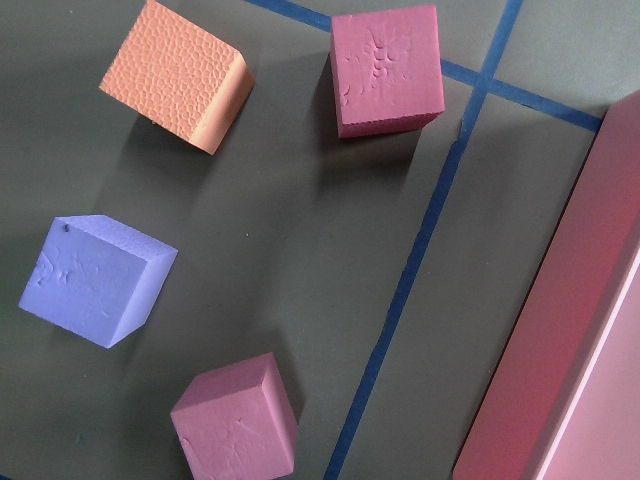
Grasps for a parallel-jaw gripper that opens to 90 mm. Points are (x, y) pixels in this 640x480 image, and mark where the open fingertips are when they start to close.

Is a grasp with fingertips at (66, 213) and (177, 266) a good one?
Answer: Yes

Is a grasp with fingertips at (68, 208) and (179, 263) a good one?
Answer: Yes

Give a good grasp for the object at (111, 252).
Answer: [[68, 214], [166, 291]]

